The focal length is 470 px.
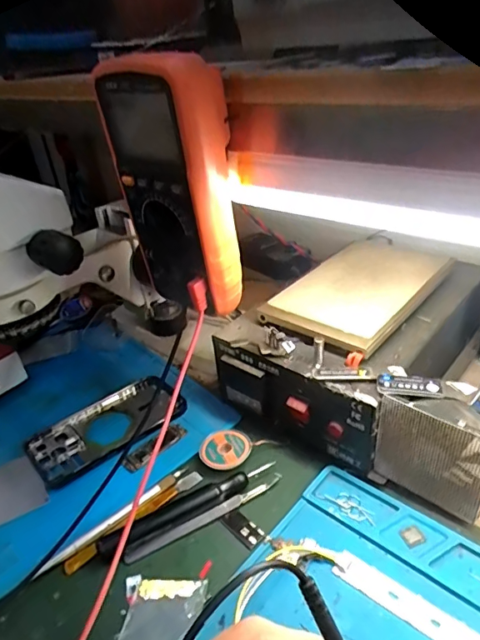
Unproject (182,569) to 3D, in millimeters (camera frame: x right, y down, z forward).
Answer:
(-41, 181, 338)

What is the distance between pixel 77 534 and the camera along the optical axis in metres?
0.361

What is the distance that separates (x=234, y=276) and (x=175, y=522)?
0.195 m

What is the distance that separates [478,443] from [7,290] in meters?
0.369

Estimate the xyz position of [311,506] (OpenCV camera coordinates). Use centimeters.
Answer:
(5.6, 14.6, 36.5)

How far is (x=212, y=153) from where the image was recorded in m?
0.299

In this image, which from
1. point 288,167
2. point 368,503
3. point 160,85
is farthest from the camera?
point 368,503

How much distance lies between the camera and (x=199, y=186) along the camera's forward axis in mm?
299

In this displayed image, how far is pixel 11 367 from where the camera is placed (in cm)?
50.5

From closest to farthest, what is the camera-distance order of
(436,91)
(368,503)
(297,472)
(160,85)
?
(436,91) < (160,85) < (368,503) < (297,472)

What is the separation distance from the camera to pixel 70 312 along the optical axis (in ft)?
2.117

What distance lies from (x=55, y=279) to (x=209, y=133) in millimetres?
197

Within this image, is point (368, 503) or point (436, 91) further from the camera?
point (368, 503)

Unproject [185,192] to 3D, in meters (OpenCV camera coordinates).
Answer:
(-0.036, -0.083, 0.306)

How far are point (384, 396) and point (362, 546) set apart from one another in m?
0.108

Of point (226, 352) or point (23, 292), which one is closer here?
point (23, 292)

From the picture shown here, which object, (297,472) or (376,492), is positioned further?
(297,472)

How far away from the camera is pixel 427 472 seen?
346 mm

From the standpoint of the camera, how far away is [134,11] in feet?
1.801

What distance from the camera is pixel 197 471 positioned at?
40.6 cm

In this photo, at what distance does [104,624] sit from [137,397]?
223mm

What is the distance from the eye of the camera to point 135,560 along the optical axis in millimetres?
346

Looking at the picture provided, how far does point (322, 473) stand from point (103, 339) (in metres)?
0.320
